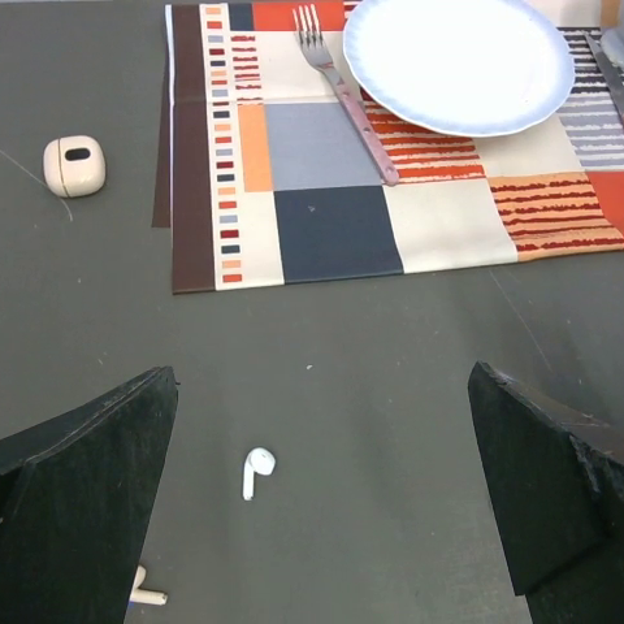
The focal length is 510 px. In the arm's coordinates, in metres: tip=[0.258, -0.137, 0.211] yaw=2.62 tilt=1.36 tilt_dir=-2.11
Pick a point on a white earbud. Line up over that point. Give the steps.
White earbud: pixel (260, 462)
Spot straight below the gripper: (298, 489)
Offset right in the image ≈ -0.024 m
Offset up in the image ≈ 0.015 m
Image right, in the arm's axes = (cos(yaw), sin(yaw)) = (cos(2.62), sin(2.62)) = (-0.867, 0.498)
Image up, in the arm's axes = (-sin(yaw), cos(yaw)) = (-0.498, -0.867)
Move = offset right × image right + offset up × image up = -0.024 × (-0.867, 0.498) + 0.015 × (-0.498, -0.867) = (0.013, -0.025) m
Target = tip + move = (0.258, -0.137) + (0.013, -0.025) = (0.271, -0.162) m
Length of the move = √(0.013² + (-0.025)²) = 0.028 m
Lined up to begin with (within 0.02 m)? 0.028 ≥ 0.02, so no
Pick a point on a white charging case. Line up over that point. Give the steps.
White charging case: pixel (72, 161)
Spot straight below the gripper: (298, 489)
Offset right in the image ≈ -0.183 m
Offset up in the image ≈ 0.236 m
Image right, in the arm's axes = (cos(yaw), sin(yaw)) = (cos(2.62), sin(2.62)) = (-0.867, 0.498)
Image up, in the arm's axes = (-sin(yaw), cos(yaw)) = (-0.498, -0.867)
Move = offset right × image right + offset up × image up = -0.183 × (-0.867, 0.498) + 0.236 × (-0.498, -0.867) = (0.041, -0.296) m
Target = tip + move = (0.258, -0.137) + (0.041, -0.296) = (0.299, -0.433) m
Length of the move = √(0.041² + (-0.296)²) = 0.299 m
Lined up to begin with (within 0.02 m)? 0.299 ≥ 0.02, so no
